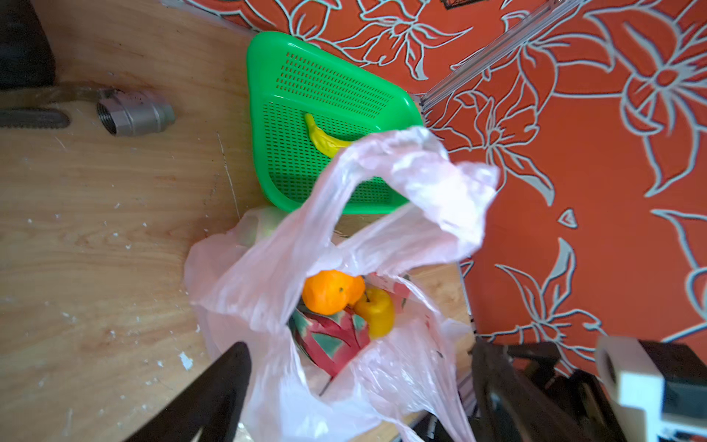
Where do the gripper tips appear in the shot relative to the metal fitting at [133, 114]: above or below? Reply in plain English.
The gripper tips appear below the metal fitting at [133, 114] in the shot.

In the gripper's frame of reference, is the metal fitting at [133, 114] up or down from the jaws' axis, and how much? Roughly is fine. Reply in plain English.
The up/down offset of the metal fitting at [133, 114] from the tool axis, in the gripper frame, is 6 centimetres up.

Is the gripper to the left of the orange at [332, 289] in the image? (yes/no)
no

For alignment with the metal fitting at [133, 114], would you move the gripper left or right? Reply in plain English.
To bring the tool in line with the metal fitting at [133, 114], nudge it left.

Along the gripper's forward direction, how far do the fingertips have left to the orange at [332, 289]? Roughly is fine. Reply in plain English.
The gripper's remaining advance to be level with the orange at [332, 289] is 17 centimetres.

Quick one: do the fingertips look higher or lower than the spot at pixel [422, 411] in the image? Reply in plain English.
The fingertips are higher in the image.

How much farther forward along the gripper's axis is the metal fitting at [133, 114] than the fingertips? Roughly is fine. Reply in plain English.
Ignoring sideways offset, the metal fitting at [133, 114] is ahead of the fingertips along the tool axis by 24 centimetres.

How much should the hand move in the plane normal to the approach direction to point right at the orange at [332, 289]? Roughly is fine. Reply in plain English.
To line the gripper up with the orange at [332, 289] in its own frame, it should move 3 centimetres left and 13 centimetres down.

